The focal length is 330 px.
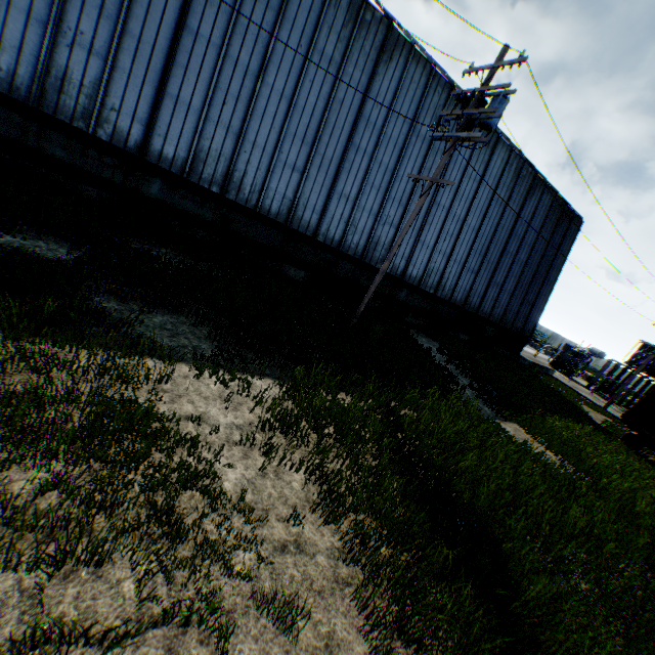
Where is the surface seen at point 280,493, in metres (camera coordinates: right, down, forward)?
(-0.63, 2.23, 4.40)

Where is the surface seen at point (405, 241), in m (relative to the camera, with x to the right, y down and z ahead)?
(4.22, -4.66, 17.64)

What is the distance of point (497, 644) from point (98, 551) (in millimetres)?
4241

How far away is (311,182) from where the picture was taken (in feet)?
47.3

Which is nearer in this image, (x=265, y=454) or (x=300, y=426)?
(x=265, y=454)

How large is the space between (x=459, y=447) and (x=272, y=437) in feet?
15.8

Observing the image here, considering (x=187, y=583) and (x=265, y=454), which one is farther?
(x=265, y=454)

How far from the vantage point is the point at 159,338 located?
6.27 metres

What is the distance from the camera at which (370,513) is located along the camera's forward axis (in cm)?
479

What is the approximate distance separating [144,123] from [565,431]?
767 inches

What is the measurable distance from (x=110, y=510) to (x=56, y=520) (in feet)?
1.36

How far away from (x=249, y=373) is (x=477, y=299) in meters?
19.1

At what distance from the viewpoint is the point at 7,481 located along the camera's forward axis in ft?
10.1

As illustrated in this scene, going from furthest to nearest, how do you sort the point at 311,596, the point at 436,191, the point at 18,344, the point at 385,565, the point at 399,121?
the point at 436,191, the point at 399,121, the point at 18,344, the point at 385,565, the point at 311,596

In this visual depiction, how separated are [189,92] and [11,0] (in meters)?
4.69

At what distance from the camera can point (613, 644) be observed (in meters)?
4.43

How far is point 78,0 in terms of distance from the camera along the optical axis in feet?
31.8

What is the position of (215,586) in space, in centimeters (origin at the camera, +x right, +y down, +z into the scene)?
(-106, 246, 310)

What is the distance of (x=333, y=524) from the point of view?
4352mm

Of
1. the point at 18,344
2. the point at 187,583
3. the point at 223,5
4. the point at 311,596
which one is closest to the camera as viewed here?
the point at 187,583

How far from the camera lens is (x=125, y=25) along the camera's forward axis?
1030 centimetres

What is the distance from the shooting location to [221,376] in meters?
6.04

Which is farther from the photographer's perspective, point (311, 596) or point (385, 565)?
point (385, 565)
